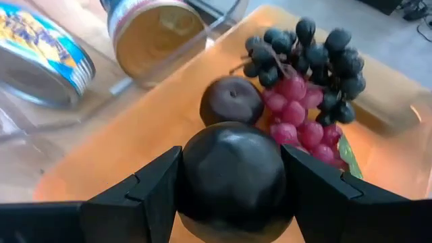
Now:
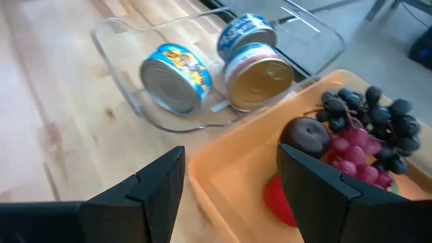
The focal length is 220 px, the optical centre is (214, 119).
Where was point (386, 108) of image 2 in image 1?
[322, 44]
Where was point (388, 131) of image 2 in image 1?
[329, 73]
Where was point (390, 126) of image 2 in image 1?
[330, 67]
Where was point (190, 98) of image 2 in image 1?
[55, 84]
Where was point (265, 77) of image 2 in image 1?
[165, 30]
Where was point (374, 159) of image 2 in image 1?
[318, 111]
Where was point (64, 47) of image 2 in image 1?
out of view
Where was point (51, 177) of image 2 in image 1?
out of view
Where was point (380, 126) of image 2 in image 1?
[319, 69]
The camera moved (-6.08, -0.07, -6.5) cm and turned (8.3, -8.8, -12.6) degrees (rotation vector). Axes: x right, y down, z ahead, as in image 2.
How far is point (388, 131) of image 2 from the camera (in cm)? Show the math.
Match in image 1: (329, 73)
Lens distortion: small
With the camera's turn undone = (329, 73) rotated by (-8.3, 8.8, 12.6) degrees = (379, 135)
Shift in x = 379 - 388 = -9 px, too small to triangulate
Depth ≈ 24.0 cm
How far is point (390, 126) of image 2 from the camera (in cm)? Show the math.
Match in image 1: (330, 67)
Lens distortion: small
With the camera's turn undone = (330, 67) rotated by (-8.3, 8.8, 12.6) degrees = (381, 128)
Shift in x = 381 - 390 = -9 px, too small to triangulate
Depth ≈ 23.8 cm
